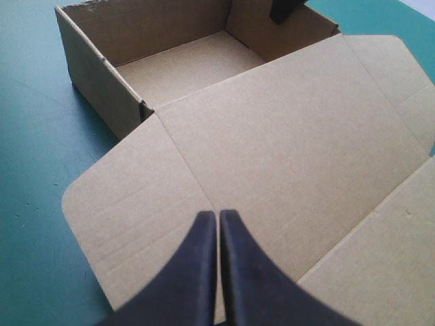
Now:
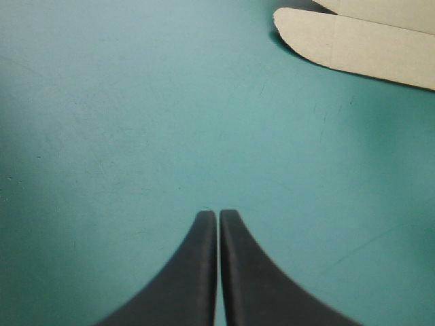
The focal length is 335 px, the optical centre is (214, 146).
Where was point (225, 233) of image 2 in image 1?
on the gripper
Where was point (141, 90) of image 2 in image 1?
hidden
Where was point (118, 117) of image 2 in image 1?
hidden
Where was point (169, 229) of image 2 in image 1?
hidden
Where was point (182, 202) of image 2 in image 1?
hidden
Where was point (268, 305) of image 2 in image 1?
on the gripper
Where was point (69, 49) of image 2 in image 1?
hidden
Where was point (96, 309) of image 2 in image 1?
out of view
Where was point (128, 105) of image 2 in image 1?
hidden
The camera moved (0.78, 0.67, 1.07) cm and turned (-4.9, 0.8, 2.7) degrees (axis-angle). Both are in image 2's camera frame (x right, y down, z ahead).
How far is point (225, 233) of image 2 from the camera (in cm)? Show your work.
Match in image 1: it moves with the camera, so can't triangulate
Depth by eye ≈ 9.8 cm
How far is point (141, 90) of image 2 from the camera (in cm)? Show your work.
Match in image 1: hidden, so can't triangulate
Depth by eye ≈ 38.5 cm
